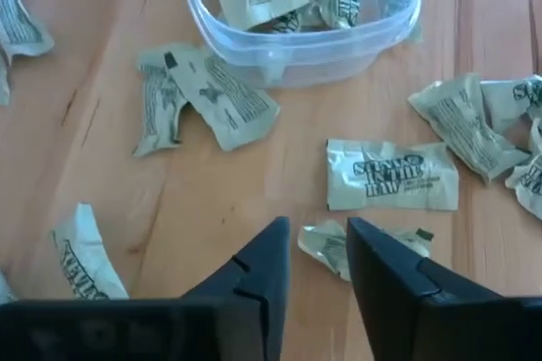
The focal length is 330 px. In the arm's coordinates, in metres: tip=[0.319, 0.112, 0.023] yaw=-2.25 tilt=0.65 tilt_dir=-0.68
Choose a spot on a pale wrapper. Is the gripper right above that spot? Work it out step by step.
Pale wrapper: pixel (87, 269)
Spot straight below the gripper: (318, 243)
Error right in the image ~ -0.089 m
Error up in the image ~ -0.012 m
Image right, in the arm's axes = (cos(yaw), sin(yaw)) = (cos(-2.25), sin(-2.25)) = (-0.628, -0.778)
Image up, in the arm's axes = (-sin(yaw), cos(yaw)) = (0.778, -0.628)
Move = error right * image right + error up * image up = -0.089 * (-0.628, -0.778) + (-0.012) * (0.778, -0.628) = (0.047, 0.077) m
Goal = tip + move = (0.319, 0.112) + (0.047, 0.077) = (0.366, 0.189) m
Length of the move = sqrt(0.047**2 + 0.077**2) = 0.090 m
Lined up (within 0.02 m)? 0.090 >= 0.02, so no
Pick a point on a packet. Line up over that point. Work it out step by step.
Packet: pixel (383, 174)
Spot straight below the gripper: (318, 243)
Error right in the image ~ 0.031 m
Error up in the image ~ 0.032 m
Image right, in the arm's axes = (cos(yaw), sin(yaw)) = (cos(-2.25), sin(-2.25)) = (-0.628, -0.778)
Image up, in the arm's axes = (-sin(yaw), cos(yaw)) = (0.778, -0.628)
Move = error right * image right + error up * image up = 0.031 * (-0.628, -0.778) + 0.032 * (0.778, -0.628) = (0.005, -0.044) m
Goal = tip + move = (0.319, 0.112) + (0.005, -0.044) = (0.324, 0.068) m
Length of the move = sqrt(0.005**2 + (-0.044)**2) = 0.044 m
Lined up before moving (within 0.02 m)? 0.044 >= 0.02, so no
